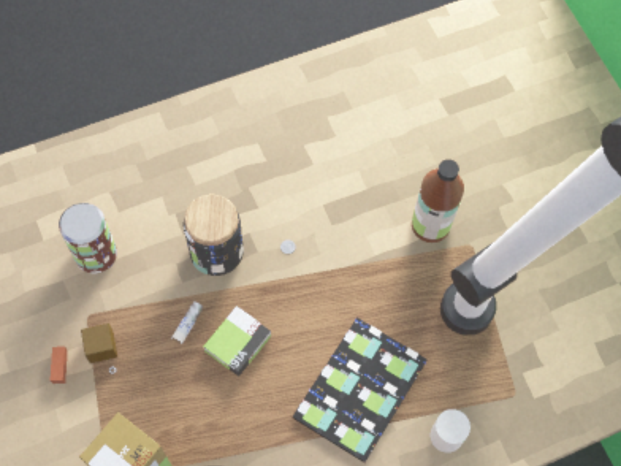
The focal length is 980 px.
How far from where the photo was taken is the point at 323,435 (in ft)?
4.69

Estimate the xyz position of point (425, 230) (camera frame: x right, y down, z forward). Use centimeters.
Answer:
(18.1, -0.4, 153.9)

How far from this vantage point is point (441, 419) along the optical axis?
4.567ft

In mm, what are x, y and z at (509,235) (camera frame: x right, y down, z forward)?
(247, 3, 1207)

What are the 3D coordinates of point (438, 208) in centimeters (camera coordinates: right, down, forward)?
(19.1, -3.7, 145.9)

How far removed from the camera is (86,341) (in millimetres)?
1449

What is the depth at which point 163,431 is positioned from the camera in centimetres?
143.8

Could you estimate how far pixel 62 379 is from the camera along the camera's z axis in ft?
4.75

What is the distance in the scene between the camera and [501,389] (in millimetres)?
1474

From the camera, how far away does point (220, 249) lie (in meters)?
1.45

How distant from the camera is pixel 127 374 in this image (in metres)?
1.47

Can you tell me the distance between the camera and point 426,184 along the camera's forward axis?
1451mm
